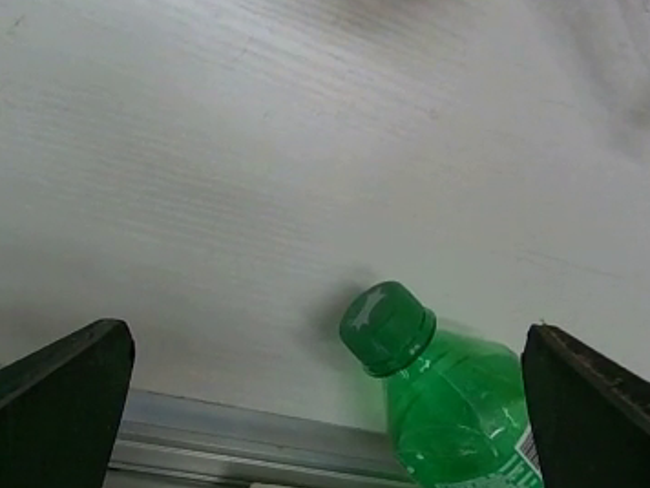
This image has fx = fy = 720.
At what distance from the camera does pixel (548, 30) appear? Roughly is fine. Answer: Approx. 27 centimetres.
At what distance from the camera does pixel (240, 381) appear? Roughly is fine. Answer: Approx. 28 centimetres.
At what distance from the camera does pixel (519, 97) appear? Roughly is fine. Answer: Approx. 28 centimetres.
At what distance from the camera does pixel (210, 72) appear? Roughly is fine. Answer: Approx. 25 centimetres.
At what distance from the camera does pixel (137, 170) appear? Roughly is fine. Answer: Approx. 25 centimetres.
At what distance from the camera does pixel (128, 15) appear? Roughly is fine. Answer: Approx. 24 centimetres.
